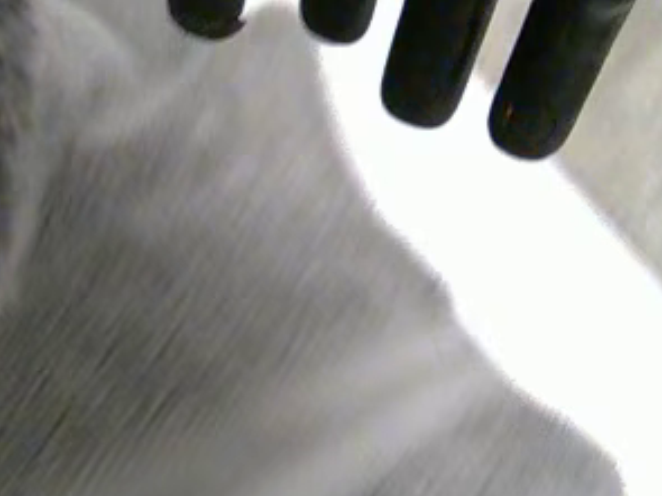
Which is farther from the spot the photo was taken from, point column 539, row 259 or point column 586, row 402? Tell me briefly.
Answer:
Point column 539, row 259.
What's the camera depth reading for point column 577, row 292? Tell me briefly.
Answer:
0.513 m.
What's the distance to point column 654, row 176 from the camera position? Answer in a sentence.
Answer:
That's 0.595 m.
